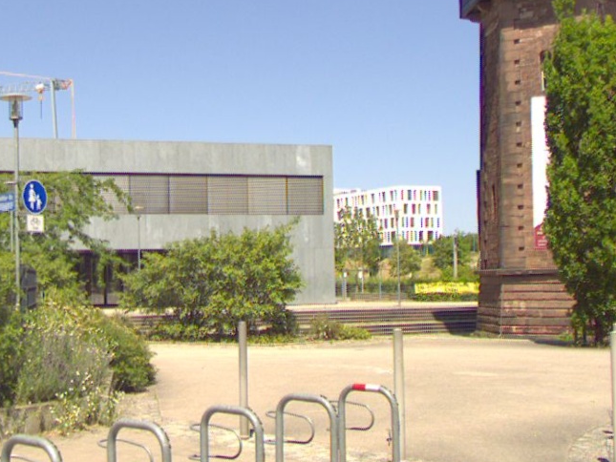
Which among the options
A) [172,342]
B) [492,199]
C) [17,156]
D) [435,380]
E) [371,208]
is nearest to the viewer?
[435,380]

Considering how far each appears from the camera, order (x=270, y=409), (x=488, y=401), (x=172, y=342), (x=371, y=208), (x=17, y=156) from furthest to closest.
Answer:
(x=371, y=208)
(x=17, y=156)
(x=172, y=342)
(x=488, y=401)
(x=270, y=409)

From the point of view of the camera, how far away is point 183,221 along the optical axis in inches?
1901

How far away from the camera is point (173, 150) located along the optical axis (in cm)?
4818

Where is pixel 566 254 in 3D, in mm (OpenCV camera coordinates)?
(4933, 462, 20073)

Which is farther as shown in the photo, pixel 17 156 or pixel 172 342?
pixel 17 156

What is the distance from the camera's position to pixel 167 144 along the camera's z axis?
48062 mm

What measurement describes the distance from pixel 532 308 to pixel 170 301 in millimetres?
15444

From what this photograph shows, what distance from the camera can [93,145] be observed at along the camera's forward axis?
46.3m

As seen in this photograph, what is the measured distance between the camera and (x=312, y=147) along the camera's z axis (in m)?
51.7

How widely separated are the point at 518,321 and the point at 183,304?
15.7m

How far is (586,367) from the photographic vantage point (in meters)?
14.6

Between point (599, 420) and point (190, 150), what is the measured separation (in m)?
40.4

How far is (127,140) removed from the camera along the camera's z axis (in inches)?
1855

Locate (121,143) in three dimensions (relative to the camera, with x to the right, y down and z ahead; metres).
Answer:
(-9.29, -4.24, 46.94)

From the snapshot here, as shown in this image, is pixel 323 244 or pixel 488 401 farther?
pixel 323 244

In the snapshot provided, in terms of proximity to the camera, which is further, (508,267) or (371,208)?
(371,208)

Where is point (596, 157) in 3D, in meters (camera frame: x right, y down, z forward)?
(5.31, -1.33, 19.49)

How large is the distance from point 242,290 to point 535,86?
16937 mm

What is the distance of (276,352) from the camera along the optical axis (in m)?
18.4

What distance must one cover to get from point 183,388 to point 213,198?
37.6m

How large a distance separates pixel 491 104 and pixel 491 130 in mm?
943

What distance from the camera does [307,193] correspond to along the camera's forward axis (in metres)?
51.5
